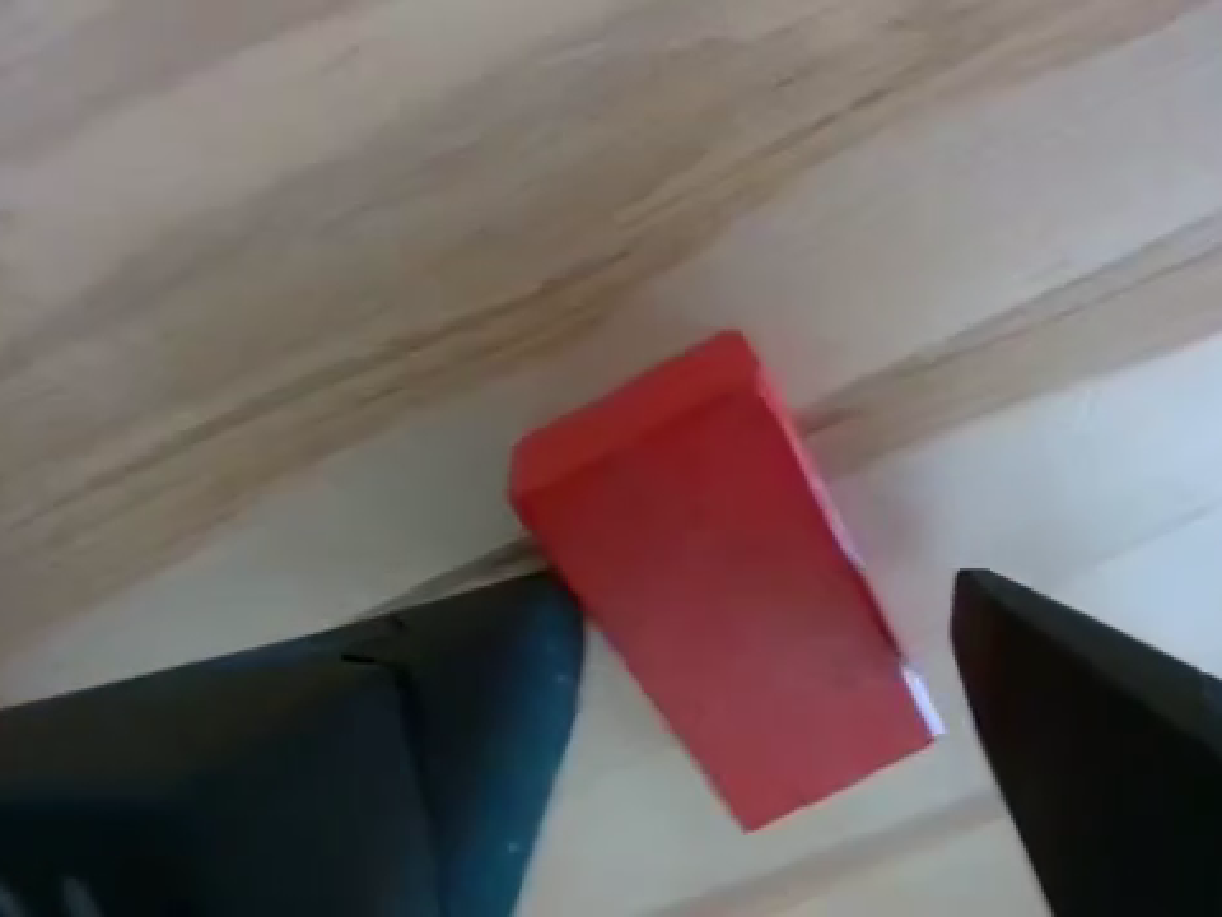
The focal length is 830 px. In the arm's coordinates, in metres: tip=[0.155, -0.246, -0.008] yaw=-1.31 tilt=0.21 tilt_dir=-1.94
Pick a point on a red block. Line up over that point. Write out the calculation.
Red block: at (724, 599)
Spot straight below the gripper: (769, 611)
Error right in the image ≈ -0.008 m
Error up in the image ≈ 0.009 m
Image right, in the arm's axes = (cos(yaw), sin(yaw)) = (cos(-1.31), sin(-1.31)) = (0.258, -0.966)
Image up, in the arm's axes = (-sin(yaw), cos(yaw)) = (0.966, 0.258)
Move = error right × image right + error up × image up = -0.008 × (0.258, -0.966) + 0.009 × (0.966, 0.258) = (0.007, 0.010) m
Goal = tip + move = (0.155, -0.246) + (0.007, 0.010) = (0.162, -0.236) m
Distance to move = √(0.007² + 0.010²) = 0.012 m
Lined up to begin with (within 0.02 m)? 0.012 < 0.02, so yes
